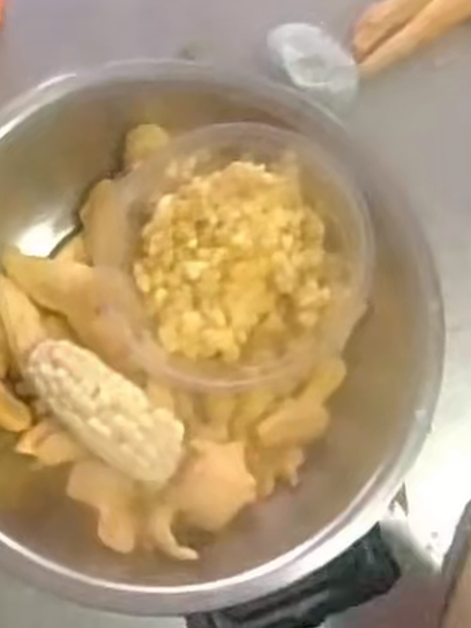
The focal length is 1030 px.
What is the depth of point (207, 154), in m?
0.53
